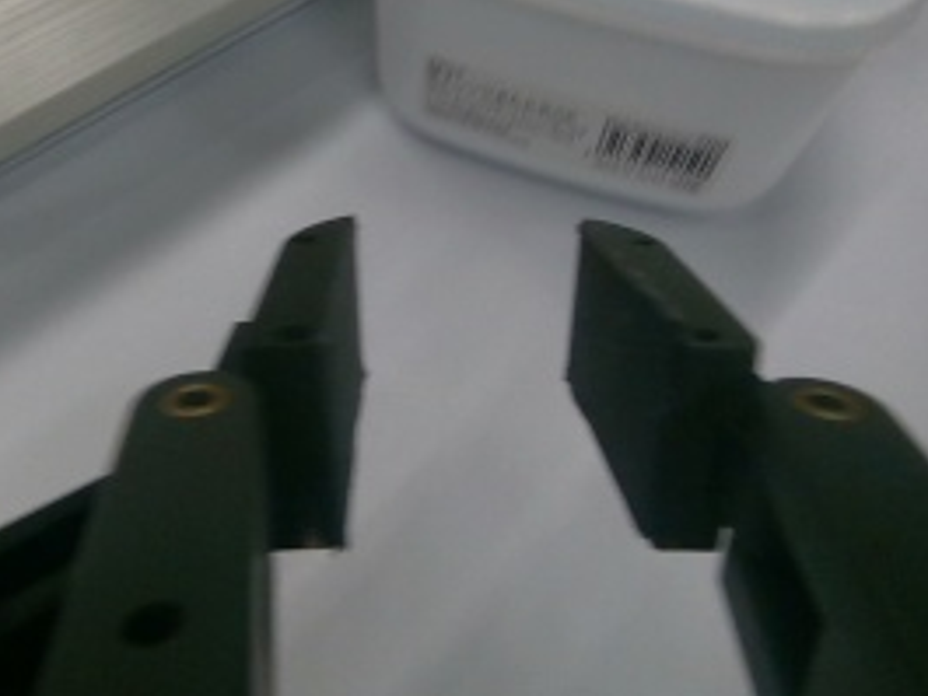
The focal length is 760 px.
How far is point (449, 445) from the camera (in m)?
0.155
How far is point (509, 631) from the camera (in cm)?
13.7
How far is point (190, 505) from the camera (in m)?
0.064
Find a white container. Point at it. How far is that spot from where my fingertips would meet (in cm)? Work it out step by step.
Where the fingertips would meet: pixel (484, 314), depth ≈ 11.2 cm
White container: pixel (632, 26), depth ≈ 14.0 cm
Ahead = object depth − fingertip depth = 14.0 − 11.2 = 2.8 cm
Right of the fingertips ≈ 3.0 cm
Down from the fingertips ≈ -5.3 cm
Distance = √(ahead² + right² + down²) = √(2.8² + 3.0² + (-5.3)²) = 6.7 cm
